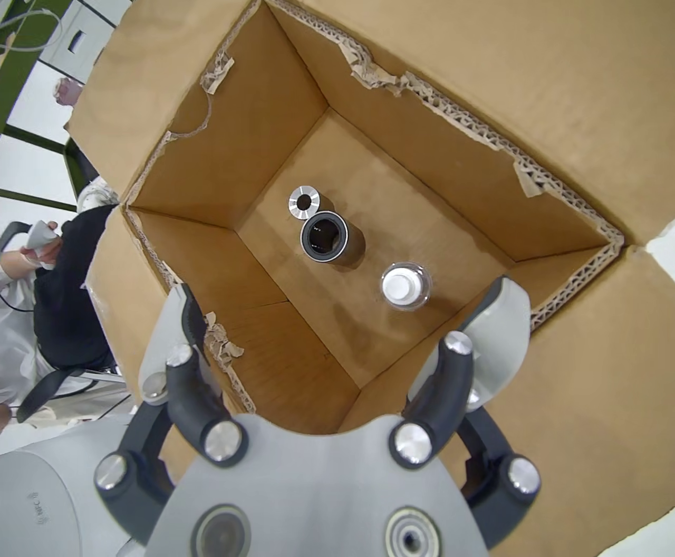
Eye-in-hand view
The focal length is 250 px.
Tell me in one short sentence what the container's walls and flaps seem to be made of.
They seem to be made of corrugated cardboard.

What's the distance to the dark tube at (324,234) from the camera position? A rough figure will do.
10 in.

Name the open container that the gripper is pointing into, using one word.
Box

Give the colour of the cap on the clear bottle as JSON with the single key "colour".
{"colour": "white"}

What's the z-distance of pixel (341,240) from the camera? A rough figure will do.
9 in.

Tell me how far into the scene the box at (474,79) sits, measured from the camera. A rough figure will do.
5 in.

